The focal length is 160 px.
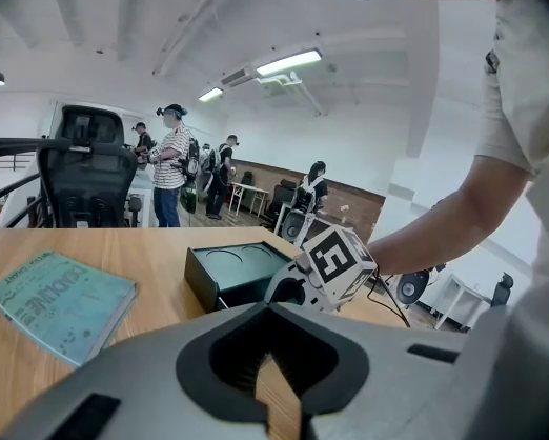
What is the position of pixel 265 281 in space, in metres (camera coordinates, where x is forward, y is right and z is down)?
(0.327, -0.018, 0.133)

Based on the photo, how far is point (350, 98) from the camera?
2593mm

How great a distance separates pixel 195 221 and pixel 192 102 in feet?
14.030

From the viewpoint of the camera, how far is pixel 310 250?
0.222 meters

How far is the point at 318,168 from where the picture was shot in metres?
2.344

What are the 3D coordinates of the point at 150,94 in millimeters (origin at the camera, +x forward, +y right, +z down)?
(3150, -3511, -3743)

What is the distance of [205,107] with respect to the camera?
174.59 inches

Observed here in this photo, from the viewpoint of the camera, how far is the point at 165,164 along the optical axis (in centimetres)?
131.4

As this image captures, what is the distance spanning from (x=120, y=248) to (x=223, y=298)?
33.9 centimetres

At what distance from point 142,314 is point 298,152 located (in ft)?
12.422

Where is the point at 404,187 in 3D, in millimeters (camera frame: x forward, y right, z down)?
(2049, 1974, -497)

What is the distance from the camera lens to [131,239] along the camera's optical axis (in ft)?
1.222

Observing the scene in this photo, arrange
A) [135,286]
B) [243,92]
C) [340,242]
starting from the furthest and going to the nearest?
1. [243,92]
2. [135,286]
3. [340,242]

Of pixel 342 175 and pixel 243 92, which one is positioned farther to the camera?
pixel 243 92

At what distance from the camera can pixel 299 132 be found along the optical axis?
3.444 m

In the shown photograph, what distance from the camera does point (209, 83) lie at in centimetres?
352.0

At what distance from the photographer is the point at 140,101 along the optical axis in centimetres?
305.5

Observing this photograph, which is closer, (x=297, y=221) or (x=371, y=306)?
(x=371, y=306)

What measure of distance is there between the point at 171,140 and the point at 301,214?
1836 mm

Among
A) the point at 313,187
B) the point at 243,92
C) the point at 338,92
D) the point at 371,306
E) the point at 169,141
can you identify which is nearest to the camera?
the point at 371,306

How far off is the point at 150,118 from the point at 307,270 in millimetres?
5911

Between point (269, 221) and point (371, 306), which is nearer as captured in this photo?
point (371, 306)

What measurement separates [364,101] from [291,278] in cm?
372.0
